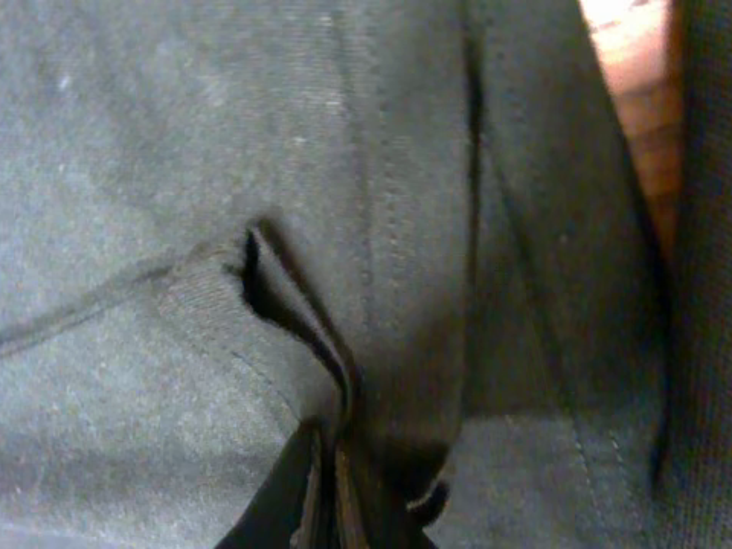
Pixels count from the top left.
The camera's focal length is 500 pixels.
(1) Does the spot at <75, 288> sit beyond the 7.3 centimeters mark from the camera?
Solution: Yes.
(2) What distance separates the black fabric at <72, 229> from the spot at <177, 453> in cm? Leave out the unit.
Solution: 5.8
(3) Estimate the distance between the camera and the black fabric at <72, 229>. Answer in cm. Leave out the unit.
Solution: 10.6
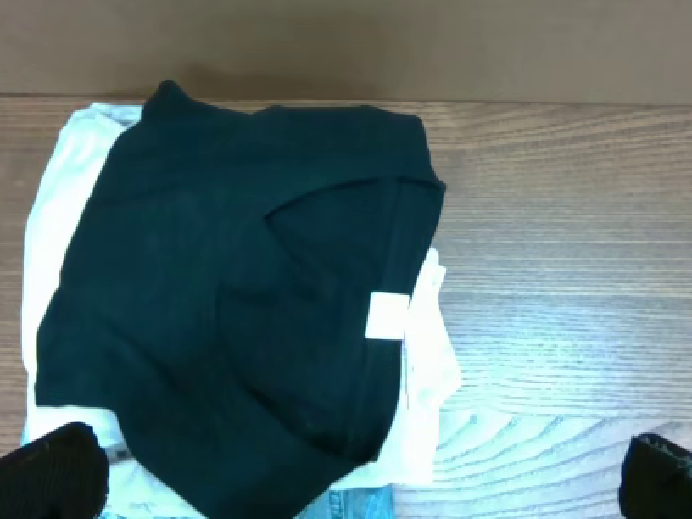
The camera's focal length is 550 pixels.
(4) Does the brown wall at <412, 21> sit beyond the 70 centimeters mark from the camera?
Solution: No.
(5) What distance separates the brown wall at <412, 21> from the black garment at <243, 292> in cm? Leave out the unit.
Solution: 20.1
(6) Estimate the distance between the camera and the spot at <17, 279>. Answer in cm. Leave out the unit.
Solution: 44.9
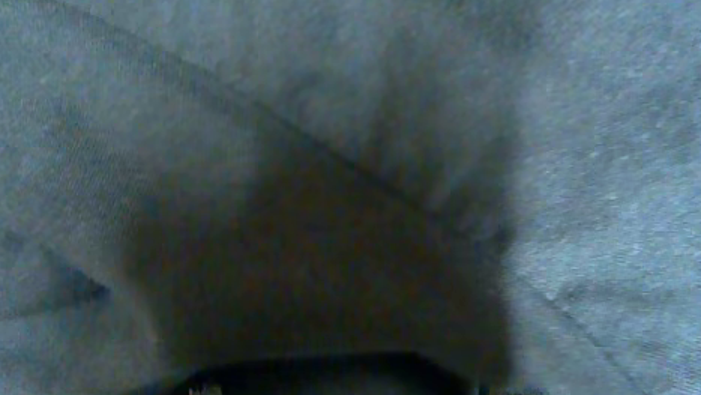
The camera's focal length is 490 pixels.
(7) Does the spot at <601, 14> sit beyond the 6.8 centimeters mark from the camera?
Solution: Yes.
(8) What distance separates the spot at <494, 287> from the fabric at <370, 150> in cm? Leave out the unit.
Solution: 3.7
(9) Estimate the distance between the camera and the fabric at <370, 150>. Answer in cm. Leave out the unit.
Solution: 10.1
